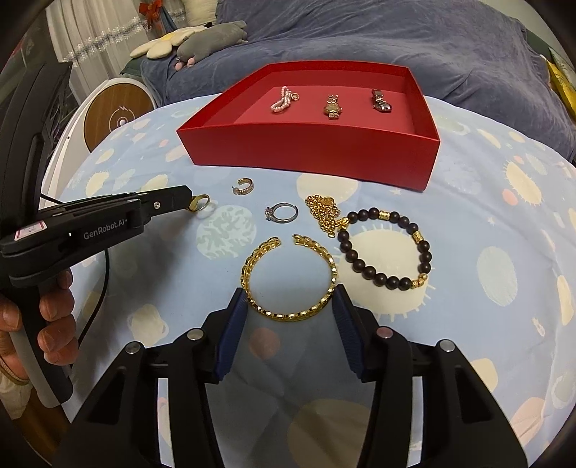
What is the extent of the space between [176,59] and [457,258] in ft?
4.679

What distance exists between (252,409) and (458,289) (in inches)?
5.69

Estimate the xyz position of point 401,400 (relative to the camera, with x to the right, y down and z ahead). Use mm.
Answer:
(32, 47, 43)

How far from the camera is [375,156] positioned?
149 millimetres

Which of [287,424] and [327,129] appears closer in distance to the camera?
[287,424]

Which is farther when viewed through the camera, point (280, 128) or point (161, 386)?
point (280, 128)

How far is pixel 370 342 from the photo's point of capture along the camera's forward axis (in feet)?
0.239

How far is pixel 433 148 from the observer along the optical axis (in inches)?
4.75

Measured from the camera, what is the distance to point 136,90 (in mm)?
782

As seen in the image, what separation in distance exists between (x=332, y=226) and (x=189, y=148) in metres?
0.172

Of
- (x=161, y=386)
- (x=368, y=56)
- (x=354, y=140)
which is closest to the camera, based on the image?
(x=161, y=386)

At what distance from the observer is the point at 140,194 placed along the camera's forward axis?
0.133 metres

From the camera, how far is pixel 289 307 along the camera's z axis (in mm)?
126

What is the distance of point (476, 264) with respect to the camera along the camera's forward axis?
0.115 meters

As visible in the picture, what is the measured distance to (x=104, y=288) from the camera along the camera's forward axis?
0.154 meters

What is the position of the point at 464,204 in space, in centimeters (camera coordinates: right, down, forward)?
(14.9, -2.5, 14.3)

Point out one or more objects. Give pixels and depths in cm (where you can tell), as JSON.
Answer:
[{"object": "planet-print cloth", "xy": [504, 202]}, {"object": "red box", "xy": [310, 144], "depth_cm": 16.2}, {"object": "gold ring", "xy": [199, 202]}]

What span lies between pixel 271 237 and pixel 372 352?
107 mm
